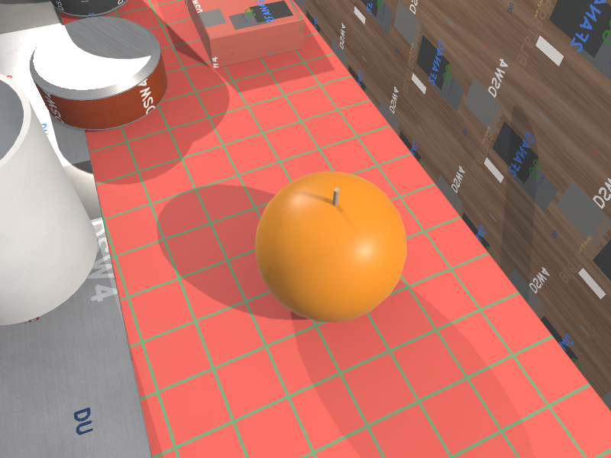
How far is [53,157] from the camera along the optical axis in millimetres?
257

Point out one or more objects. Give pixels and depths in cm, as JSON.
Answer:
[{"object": "can", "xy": [99, 72], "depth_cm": 34.7}]

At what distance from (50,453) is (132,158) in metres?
0.184

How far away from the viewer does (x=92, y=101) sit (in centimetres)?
34.1

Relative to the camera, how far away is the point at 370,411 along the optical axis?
0.266 metres

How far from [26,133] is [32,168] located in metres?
0.015

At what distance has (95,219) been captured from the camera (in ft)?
1.064

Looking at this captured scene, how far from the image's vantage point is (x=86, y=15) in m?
0.432

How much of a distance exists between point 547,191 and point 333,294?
39.5cm

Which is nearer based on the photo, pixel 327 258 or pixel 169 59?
pixel 327 258

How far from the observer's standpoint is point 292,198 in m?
0.256

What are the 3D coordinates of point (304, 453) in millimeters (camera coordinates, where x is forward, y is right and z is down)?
(254, -1, 105)

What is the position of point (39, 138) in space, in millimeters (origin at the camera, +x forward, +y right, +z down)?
(240, -118, -40)

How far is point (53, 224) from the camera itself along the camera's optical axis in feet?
0.849

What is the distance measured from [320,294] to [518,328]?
4.74 inches

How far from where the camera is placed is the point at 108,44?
1.194ft

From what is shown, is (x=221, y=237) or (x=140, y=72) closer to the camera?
(x=221, y=237)

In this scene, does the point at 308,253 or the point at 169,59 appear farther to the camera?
the point at 169,59
